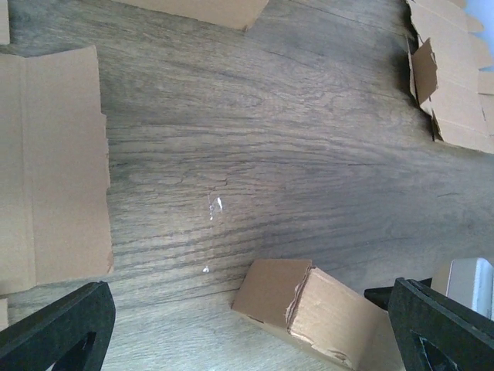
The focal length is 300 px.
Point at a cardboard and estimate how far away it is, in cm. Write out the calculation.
Position in the image: (55, 239)
Edge pixels: (46, 55), (56, 281)
Size in pixels = √((56 - 46)² + (281 - 55)²) = 226 px
Physical size ≈ 17.5 cm
Distance from the camera = focal length · physical size / size in pixels = 300 · 17.5 / 226 = 23.2 cm
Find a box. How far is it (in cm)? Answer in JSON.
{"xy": [294, 301], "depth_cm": 20.8}
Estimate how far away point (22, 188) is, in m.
0.220
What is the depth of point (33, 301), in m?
0.211
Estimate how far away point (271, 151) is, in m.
0.337
